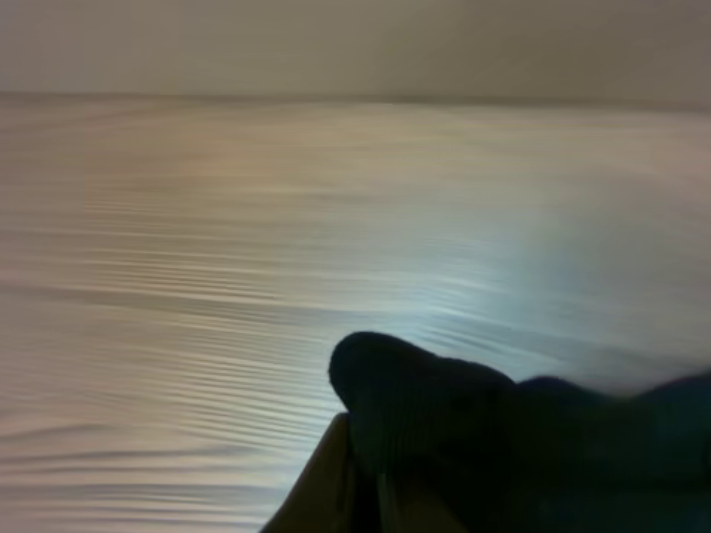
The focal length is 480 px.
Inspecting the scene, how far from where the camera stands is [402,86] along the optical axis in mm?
339

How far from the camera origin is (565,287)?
12.12 inches

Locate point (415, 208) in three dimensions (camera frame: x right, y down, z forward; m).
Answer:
(0.043, -0.042, 0.340)

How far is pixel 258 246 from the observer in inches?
14.01

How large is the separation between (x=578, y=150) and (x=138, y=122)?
1.142 ft

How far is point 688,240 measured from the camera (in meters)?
0.301

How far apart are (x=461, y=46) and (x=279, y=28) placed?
11.3 centimetres

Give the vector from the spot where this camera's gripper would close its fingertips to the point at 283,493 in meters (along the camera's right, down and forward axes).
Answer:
(-0.048, 0.112, 0.216)

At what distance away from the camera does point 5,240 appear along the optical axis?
1.318ft

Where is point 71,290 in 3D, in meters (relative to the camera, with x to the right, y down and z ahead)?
(-0.221, 0.019, 0.377)

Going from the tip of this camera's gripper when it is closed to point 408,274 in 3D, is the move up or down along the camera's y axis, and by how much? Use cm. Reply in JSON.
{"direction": "up", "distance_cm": 2.9}

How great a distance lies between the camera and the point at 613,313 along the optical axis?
29.9cm

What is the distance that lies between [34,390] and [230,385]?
6.18 inches

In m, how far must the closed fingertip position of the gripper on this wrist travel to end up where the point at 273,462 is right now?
0.247

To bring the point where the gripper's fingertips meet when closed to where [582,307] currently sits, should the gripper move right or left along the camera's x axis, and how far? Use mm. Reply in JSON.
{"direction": "right", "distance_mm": 144}

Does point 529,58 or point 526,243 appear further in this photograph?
point 526,243

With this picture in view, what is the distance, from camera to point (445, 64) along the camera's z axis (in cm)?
30.9

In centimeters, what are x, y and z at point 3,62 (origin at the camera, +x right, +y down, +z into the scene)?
(-27.7, -16.1, 38.0)

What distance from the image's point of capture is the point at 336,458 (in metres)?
0.073

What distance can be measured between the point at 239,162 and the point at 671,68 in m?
0.297

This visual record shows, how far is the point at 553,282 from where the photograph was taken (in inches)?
12.21

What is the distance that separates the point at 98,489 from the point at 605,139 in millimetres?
426

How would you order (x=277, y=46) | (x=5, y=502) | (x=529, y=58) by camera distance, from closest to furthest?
(x=529, y=58)
(x=277, y=46)
(x=5, y=502)

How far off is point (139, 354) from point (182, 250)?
0.082 meters

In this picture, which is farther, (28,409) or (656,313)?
(28,409)

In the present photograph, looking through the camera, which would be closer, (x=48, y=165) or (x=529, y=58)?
(x=529, y=58)

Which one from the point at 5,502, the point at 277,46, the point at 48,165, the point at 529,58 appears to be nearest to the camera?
the point at 529,58
